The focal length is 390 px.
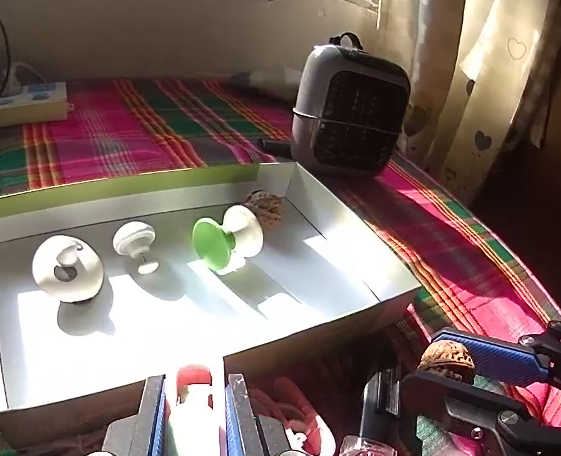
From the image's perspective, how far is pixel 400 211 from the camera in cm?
39.3

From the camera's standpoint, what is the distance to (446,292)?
1.001ft

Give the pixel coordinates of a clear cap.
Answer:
[368,455]

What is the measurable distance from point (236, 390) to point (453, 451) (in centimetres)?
16.5

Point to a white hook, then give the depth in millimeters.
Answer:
(68, 268), 179 millimeters

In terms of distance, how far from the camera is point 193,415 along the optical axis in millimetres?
97

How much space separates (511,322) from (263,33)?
1.784 feet

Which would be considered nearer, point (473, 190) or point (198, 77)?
point (198, 77)

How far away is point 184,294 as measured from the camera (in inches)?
8.45

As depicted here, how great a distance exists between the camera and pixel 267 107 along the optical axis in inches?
21.37

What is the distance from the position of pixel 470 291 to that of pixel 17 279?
14.00 inches

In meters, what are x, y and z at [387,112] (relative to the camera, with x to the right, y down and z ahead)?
(0.111, -0.118, 0.370)

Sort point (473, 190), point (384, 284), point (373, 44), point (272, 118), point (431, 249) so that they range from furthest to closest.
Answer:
point (473, 190)
point (373, 44)
point (272, 118)
point (431, 249)
point (384, 284)

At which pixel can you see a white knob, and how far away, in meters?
(134, 242), 0.214 meters

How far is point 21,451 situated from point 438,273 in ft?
1.076

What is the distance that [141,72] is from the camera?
0.526m

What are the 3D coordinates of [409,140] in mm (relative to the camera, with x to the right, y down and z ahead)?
(203, -137, 566)

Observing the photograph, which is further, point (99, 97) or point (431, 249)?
point (99, 97)

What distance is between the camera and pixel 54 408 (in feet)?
0.357

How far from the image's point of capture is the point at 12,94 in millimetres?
341
